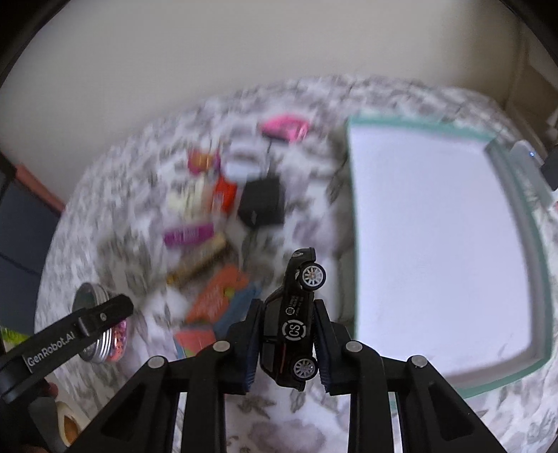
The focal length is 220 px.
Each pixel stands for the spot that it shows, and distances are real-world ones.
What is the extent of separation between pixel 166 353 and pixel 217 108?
43.4 centimetres

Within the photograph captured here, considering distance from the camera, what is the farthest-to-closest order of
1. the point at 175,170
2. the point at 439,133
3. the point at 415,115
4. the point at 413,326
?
the point at 175,170 → the point at 415,115 → the point at 439,133 → the point at 413,326

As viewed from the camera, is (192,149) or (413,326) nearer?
(413,326)

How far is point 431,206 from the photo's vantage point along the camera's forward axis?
0.184 metres

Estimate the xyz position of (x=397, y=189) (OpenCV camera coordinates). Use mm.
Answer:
(123, -41, 203)

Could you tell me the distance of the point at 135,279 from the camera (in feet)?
0.798

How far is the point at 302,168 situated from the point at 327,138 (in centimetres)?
6.1

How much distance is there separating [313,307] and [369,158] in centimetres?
19.8

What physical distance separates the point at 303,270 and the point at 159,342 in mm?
203

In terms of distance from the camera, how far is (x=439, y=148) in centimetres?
21.5

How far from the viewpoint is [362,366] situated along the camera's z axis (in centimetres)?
5.9

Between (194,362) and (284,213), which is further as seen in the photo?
(284,213)

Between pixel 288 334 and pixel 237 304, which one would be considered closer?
pixel 288 334

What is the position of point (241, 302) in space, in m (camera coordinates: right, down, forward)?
(-0.032, 0.064, 0.176)

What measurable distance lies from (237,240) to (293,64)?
382 mm

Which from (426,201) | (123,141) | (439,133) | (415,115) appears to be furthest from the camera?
(123,141)

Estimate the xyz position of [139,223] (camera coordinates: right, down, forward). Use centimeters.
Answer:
(-21.7, -1.0, 29.3)

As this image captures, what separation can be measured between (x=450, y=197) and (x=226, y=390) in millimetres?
255

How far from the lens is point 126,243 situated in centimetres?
28.1

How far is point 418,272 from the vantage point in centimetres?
16.0

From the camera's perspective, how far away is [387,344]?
0.462 feet

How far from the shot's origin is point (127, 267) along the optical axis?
0.843 feet

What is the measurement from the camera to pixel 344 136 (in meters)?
0.261
